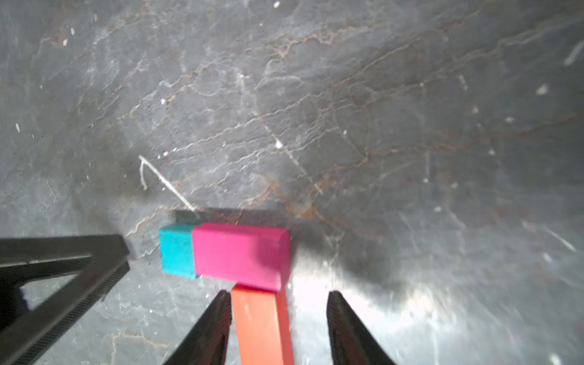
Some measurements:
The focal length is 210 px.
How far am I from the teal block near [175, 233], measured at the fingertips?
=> Close to 0.084 metres.
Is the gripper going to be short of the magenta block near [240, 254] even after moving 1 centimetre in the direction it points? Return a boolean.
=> True
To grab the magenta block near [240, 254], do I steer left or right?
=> I'd say left.
